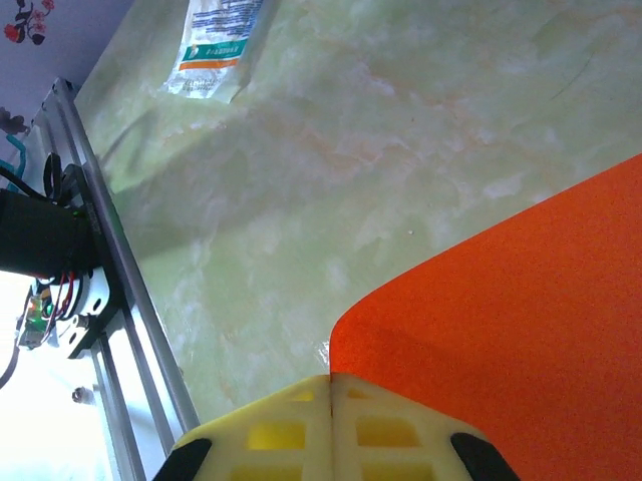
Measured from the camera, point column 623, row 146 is 5 in away.
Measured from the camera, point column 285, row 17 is 10 in away.
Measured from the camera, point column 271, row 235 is 8 in away.
